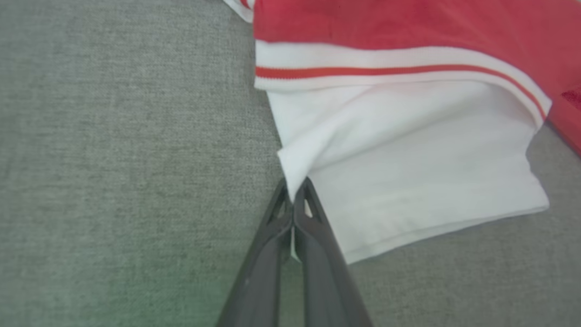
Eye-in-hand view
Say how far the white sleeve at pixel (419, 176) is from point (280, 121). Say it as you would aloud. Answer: seven centimetres
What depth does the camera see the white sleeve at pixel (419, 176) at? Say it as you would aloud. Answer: twelve centimetres
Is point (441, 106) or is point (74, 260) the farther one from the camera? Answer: point (441, 106)
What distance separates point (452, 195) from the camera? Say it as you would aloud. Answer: twelve centimetres
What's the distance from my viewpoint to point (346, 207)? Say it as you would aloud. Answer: eleven centimetres
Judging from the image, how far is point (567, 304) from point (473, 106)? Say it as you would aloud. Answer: eleven centimetres
